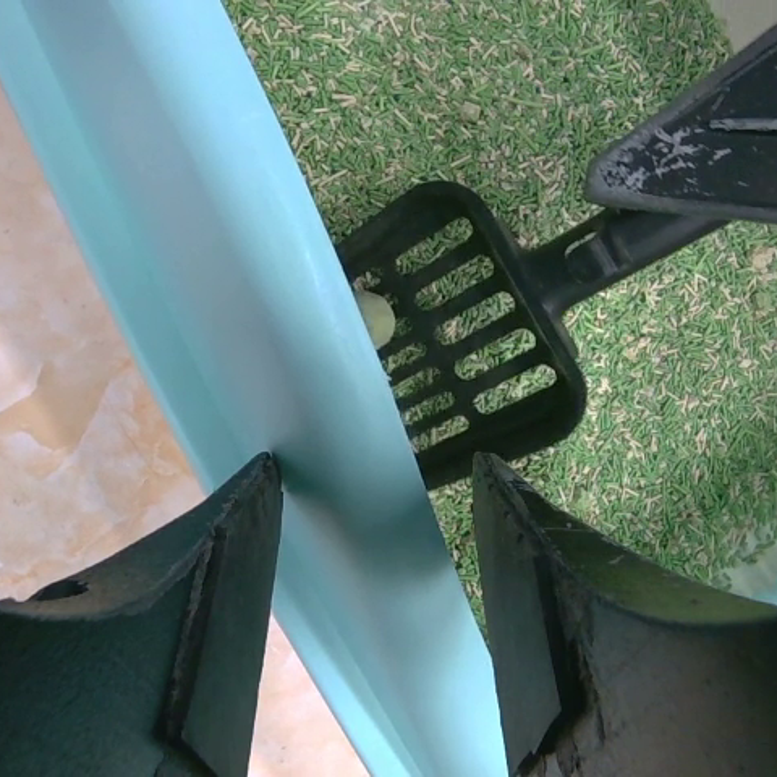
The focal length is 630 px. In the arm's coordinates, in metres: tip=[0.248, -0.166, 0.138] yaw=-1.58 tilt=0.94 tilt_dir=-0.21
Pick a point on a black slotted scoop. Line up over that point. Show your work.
Black slotted scoop: pixel (481, 352)
Where the gripper would land: (379, 470)
Offset right in the image ~ 0.063 m
Offset up in the image ~ 0.038 m
Image right, in the arm's axes = (cos(yaw), sin(yaw)) = (cos(-1.58), sin(-1.58)) = (-0.009, -1.000)
Image up, in the arm's axes = (-sin(yaw), cos(yaw)) = (1.000, -0.009)
Move = offset right * image right + offset up * image up = 0.063 * (-0.009, -1.000) + 0.038 * (1.000, -0.009) = (0.037, -0.063) m
Goal = tip + move = (0.248, -0.166) + (0.037, -0.063) = (0.285, -0.229) m
Distance to move = sqrt(0.037**2 + (-0.063)**2) = 0.073 m
Already lined up (within 0.02 m)? 0.073 >= 0.02, so no
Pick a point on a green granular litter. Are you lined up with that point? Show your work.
Green granular litter: pixel (494, 96)
Where the gripper would land: (379, 470)
Offset right in the image ~ 0.076 m
Offset up in the image ~ 0.148 m
Image right, in the arm's axes = (cos(yaw), sin(yaw)) = (cos(-1.58), sin(-1.58)) = (-0.009, -1.000)
Image up, in the arm's axes = (-sin(yaw), cos(yaw)) = (1.000, -0.009)
Move = offset right * image right + offset up * image up = 0.076 * (-0.009, -1.000) + 0.148 * (1.000, -0.009) = (0.147, -0.077) m
Goal = tip + move = (0.248, -0.166) + (0.147, -0.077) = (0.395, -0.243) m
Distance to move = sqrt(0.147**2 + (-0.077)**2) = 0.166 m
Lined up (within 0.02 m)? 0.166 >= 0.02, so no
